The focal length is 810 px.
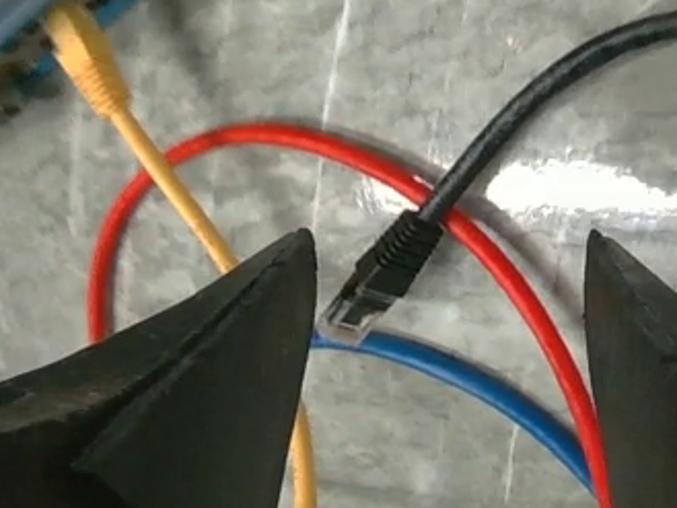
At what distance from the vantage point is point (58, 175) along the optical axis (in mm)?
314

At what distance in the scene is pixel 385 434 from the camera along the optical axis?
0.259 meters

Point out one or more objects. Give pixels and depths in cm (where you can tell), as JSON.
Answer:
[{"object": "black plug", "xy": [379, 276], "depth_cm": 21.1}, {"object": "yellow plug", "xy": [89, 60], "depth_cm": 23.3}, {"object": "red cable", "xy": [501, 264]}]

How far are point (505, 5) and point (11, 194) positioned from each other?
0.226 m

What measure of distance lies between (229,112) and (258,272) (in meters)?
0.134

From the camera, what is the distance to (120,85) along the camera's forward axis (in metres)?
0.238

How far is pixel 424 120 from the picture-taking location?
210 mm

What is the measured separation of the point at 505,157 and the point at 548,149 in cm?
1.2

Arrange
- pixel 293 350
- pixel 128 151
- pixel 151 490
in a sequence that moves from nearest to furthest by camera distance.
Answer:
pixel 151 490
pixel 293 350
pixel 128 151

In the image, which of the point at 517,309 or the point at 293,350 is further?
the point at 517,309

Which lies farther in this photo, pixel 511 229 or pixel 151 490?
pixel 511 229

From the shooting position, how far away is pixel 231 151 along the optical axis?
0.840 feet

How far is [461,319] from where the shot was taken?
0.225m

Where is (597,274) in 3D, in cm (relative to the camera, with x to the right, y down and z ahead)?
(4.2, 0.4, 12.8)

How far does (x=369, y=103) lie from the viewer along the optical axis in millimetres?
218

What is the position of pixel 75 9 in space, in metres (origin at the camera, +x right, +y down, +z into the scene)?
(-0.073, -0.069, 0.233)

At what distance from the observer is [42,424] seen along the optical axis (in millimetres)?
69
